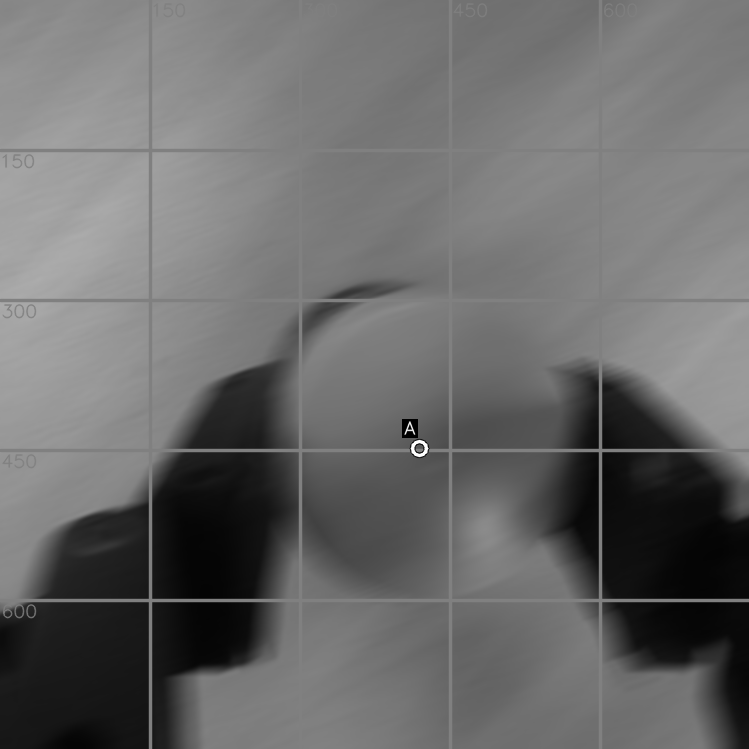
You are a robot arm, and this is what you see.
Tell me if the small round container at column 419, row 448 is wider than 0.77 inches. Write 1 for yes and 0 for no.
1
